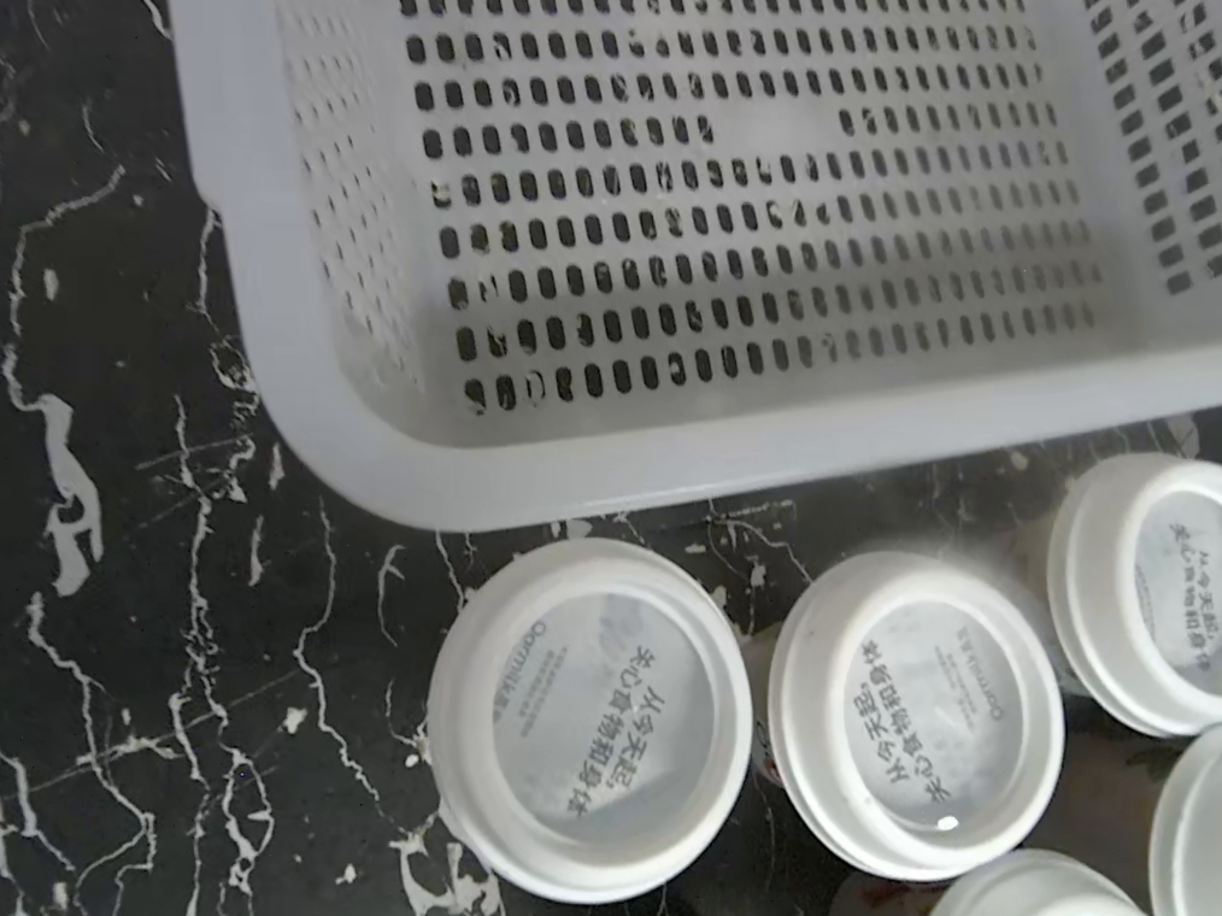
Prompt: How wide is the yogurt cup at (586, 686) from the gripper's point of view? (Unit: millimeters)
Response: 68 millimeters

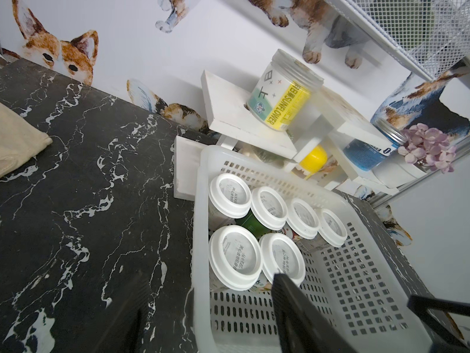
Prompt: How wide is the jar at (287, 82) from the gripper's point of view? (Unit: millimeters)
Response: 76 millimeters

